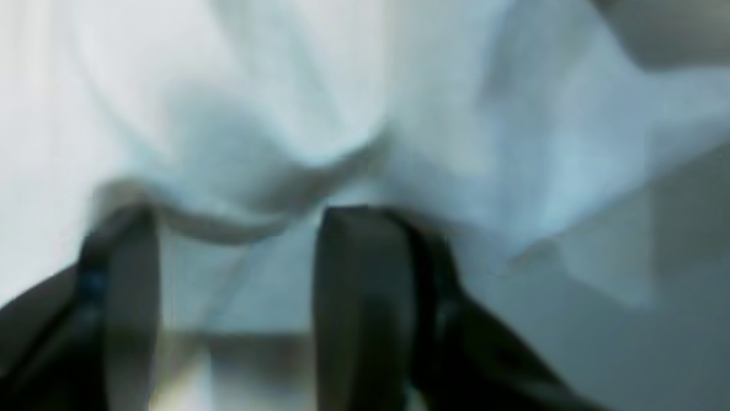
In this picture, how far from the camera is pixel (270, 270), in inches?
approximately 4.9 in
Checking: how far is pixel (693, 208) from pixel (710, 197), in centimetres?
approximately 0.3 cm
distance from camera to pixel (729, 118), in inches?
approximately 4.9 in
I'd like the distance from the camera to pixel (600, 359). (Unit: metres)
approximately 0.122 m
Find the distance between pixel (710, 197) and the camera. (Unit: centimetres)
approximately 12.5 cm
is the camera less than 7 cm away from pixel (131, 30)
no
